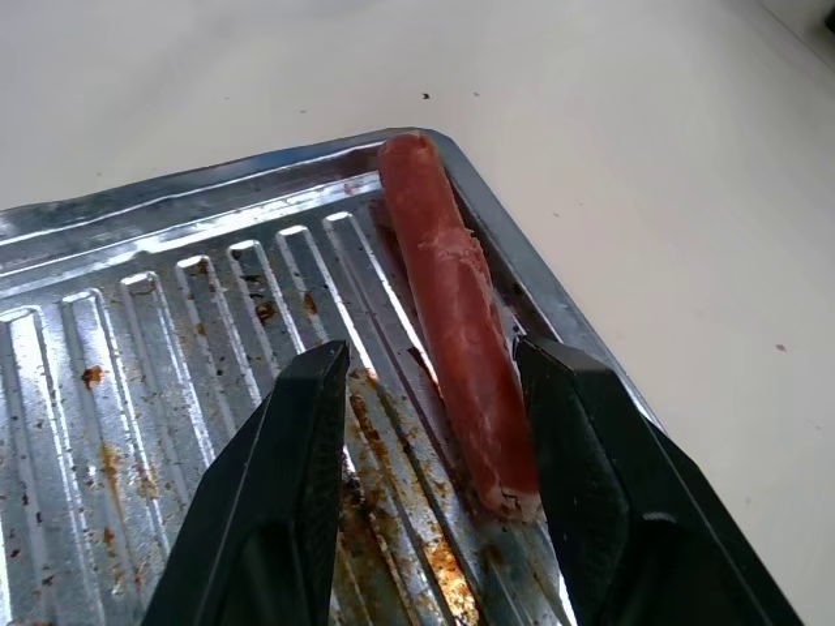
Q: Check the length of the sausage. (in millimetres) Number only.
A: 101
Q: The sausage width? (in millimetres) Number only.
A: 17
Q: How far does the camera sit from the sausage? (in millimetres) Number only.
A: 112
